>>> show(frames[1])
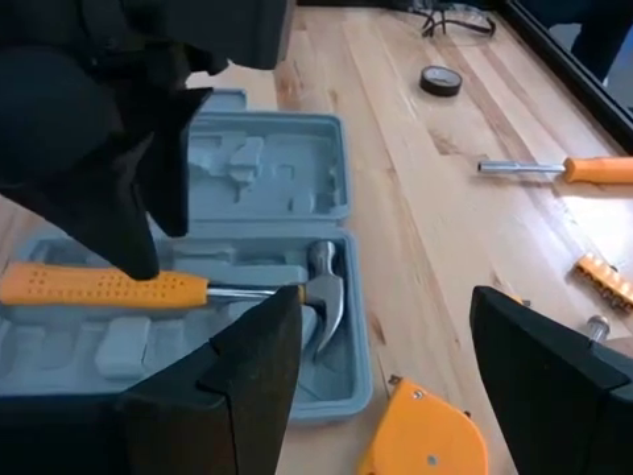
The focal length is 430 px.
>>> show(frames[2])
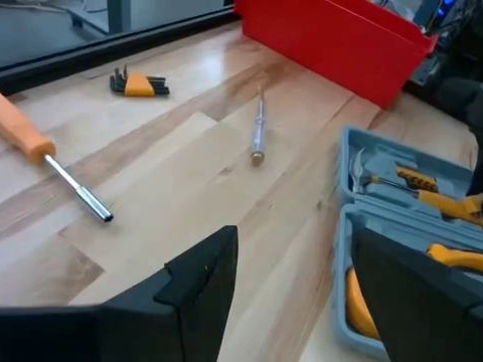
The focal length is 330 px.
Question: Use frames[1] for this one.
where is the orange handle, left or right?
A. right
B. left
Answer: B

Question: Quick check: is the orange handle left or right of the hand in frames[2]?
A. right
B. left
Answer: B

